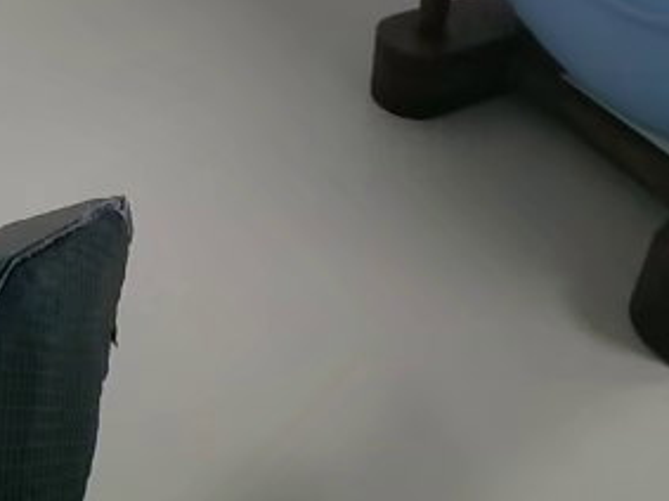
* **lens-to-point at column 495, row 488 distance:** 159 mm
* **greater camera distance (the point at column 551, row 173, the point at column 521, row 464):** the point at column 551, row 173
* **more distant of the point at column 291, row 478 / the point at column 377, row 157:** the point at column 377, row 157
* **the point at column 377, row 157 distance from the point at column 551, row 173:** 43 mm
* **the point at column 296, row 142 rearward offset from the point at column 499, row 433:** 61 mm
